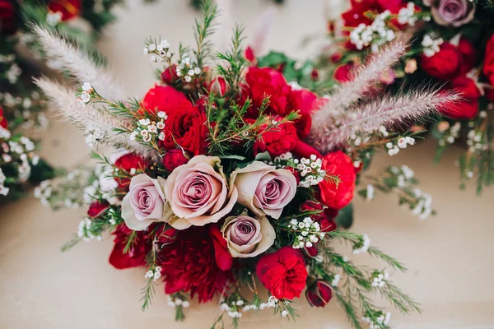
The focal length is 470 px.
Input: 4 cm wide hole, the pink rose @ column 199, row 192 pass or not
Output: No
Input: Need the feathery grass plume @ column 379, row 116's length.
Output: About 14 cm
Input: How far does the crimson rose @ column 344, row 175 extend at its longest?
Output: About 5 cm
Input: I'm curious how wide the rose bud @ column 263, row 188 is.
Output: About 5 cm
